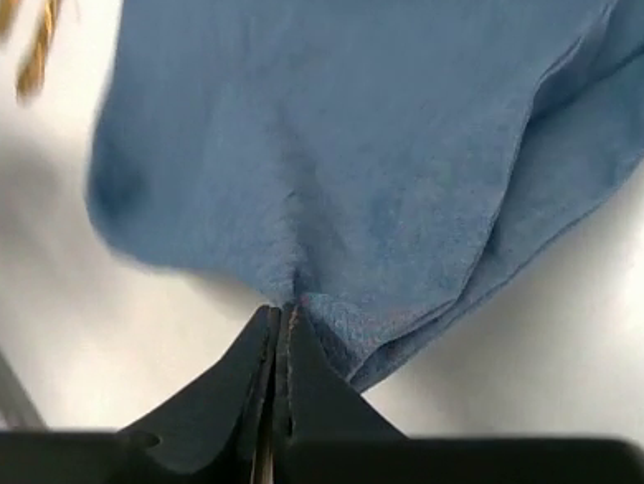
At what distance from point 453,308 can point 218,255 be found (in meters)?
0.133

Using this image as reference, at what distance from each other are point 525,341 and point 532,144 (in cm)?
8.4

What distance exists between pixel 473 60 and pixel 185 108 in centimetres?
17.5

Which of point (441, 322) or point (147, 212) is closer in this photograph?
point (441, 322)

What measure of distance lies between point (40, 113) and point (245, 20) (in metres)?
0.168

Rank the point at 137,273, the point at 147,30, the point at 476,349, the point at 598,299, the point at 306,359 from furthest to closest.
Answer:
the point at 147,30 → the point at 137,273 → the point at 476,349 → the point at 598,299 → the point at 306,359

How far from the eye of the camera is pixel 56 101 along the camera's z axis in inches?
17.05

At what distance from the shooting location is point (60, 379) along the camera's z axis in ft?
1.326

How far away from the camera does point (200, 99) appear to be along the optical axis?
1.260 ft

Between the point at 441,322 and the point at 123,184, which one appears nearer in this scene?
the point at 441,322

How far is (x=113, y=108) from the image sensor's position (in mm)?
412

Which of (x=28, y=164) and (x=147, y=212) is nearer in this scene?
(x=147, y=212)

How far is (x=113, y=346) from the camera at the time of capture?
385mm

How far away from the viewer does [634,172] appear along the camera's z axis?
0.852 ft

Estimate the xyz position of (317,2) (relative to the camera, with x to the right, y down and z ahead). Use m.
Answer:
(-0.002, -0.130, 0.352)

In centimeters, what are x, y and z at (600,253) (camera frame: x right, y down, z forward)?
(11.2, 0.5, 26.3)

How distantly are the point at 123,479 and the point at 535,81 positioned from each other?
27.9cm

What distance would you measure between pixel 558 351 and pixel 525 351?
0.013m

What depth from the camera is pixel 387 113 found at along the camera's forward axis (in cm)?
31.9

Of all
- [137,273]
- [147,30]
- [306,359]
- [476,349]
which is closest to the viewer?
[306,359]

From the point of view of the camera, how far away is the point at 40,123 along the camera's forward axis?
43.9 centimetres

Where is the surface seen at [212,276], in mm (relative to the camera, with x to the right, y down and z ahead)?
(-60, 19, 354)

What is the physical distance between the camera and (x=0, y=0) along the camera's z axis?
1.561 ft
